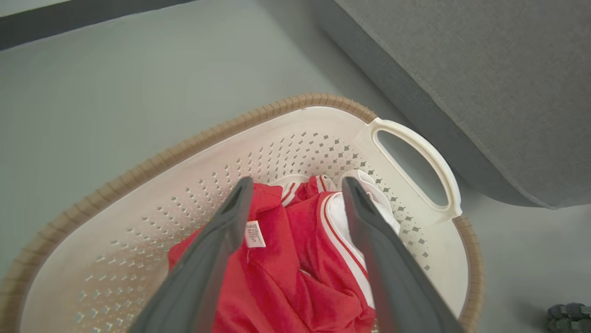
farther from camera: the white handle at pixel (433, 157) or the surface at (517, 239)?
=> the surface at (517, 239)
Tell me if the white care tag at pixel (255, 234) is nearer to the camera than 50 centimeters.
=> yes
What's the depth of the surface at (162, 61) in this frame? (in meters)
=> 0.331 meters
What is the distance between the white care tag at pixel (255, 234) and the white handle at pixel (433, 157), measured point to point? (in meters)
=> 0.177 meters
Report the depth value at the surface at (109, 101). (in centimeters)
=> 28.9 centimeters
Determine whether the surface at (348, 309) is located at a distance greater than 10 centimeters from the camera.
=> yes
